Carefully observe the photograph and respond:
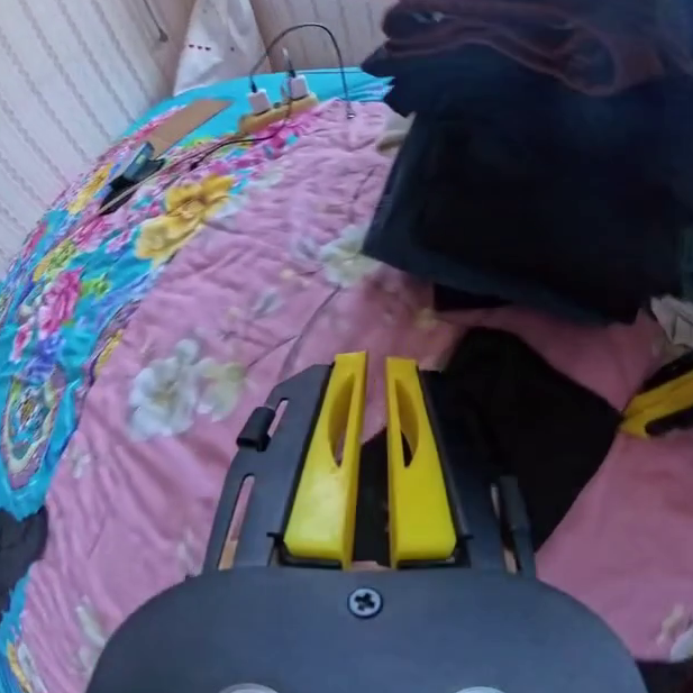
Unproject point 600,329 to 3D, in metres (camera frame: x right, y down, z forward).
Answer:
(0.302, -0.022, 0.301)

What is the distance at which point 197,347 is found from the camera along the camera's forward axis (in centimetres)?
41.4

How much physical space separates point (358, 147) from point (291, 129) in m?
0.252

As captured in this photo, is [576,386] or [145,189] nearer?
[576,386]

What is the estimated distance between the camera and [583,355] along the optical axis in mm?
295

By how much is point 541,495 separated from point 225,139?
40.15 inches

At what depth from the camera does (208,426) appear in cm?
36.0

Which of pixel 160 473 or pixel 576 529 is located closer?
pixel 576 529

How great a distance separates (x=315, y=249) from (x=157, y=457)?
357 mm

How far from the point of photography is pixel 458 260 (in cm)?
28.5

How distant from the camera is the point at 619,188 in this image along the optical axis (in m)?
0.168

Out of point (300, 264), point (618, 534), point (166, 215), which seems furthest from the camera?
point (166, 215)

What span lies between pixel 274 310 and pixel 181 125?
1.058 metres

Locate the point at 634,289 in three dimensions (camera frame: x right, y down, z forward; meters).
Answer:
(0.263, -0.056, 0.211)

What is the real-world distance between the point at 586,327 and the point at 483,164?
231 millimetres

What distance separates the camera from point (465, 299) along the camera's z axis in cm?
35.8

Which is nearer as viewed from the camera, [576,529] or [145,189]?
[576,529]

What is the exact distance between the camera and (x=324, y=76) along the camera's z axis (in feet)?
2.552

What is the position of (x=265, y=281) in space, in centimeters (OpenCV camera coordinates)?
(-11.6, -9.2, 43.9)

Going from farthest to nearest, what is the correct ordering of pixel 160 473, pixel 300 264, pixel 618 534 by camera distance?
pixel 300 264, pixel 160 473, pixel 618 534

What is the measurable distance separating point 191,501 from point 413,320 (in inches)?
13.61

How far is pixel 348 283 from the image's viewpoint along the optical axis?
16.05 inches

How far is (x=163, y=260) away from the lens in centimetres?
55.5
